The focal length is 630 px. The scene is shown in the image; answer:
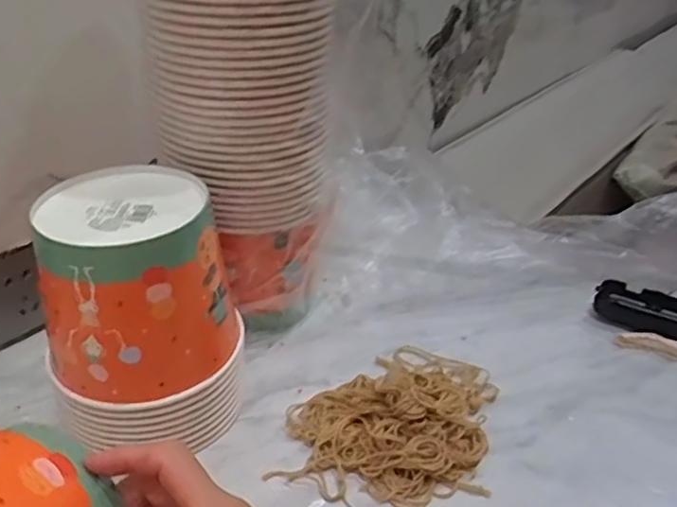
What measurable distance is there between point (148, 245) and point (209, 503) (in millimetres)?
179

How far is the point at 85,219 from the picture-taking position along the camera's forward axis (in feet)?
1.50

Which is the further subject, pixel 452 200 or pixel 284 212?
pixel 452 200

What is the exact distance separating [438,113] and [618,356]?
2.118ft

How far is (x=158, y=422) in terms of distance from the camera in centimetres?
47.6

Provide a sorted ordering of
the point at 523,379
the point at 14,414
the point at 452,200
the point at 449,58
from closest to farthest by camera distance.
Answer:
1. the point at 14,414
2. the point at 523,379
3. the point at 452,200
4. the point at 449,58

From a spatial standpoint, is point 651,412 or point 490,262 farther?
point 490,262

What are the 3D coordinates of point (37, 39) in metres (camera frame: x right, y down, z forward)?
(-0.268, -0.191, 0.544)

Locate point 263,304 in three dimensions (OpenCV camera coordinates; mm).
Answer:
(-74, 50, 617)

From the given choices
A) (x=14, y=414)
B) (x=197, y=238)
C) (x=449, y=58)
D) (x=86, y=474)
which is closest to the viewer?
(x=86, y=474)

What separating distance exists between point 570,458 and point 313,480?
0.686 ft

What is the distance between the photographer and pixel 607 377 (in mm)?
608

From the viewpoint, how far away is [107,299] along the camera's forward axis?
1.405ft

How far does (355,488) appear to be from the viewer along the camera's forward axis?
48.7cm

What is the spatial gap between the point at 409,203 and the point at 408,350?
0.23m

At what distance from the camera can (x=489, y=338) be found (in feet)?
2.09

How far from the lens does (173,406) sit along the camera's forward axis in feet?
1.55

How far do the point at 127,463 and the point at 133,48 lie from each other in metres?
0.41

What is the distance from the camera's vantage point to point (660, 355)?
625mm

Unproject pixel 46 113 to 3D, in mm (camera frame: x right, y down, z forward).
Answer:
(-274, -132, 576)

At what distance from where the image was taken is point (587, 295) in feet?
2.26

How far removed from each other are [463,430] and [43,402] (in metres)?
0.37
